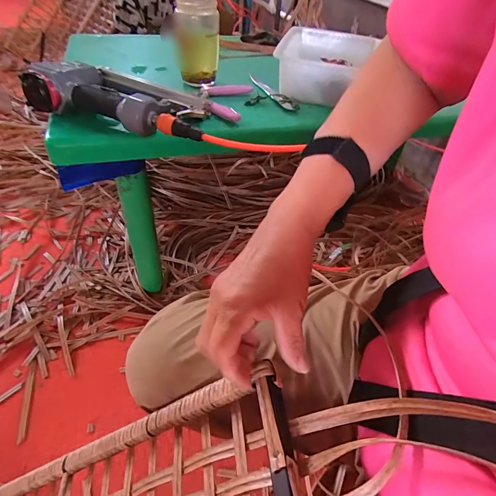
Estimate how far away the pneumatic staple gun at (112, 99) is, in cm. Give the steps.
Edges: (21, 72), (205, 115)
Actual size ≈ 29.4 cm
Size in pixels = √((205 − 21)² + (115 − 72)²) = 189 px
Focal length ≈ 330 px
Distance from the camera = focal length × actual size / size in pixels = 330 × 29.4 / 189 = 51.3 cm
